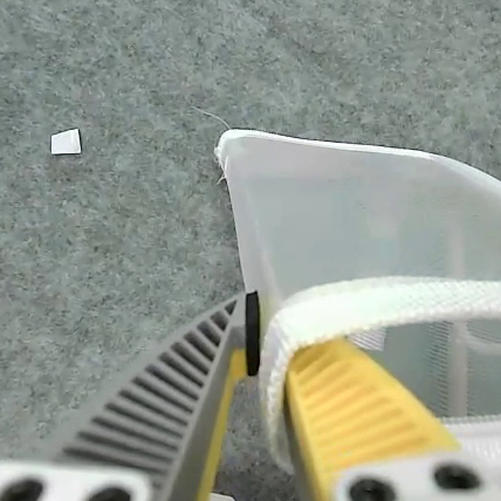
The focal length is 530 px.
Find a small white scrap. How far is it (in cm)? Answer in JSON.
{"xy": [66, 142], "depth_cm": 27.6}
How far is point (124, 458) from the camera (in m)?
0.080
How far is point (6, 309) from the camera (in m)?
0.269
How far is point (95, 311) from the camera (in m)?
0.275
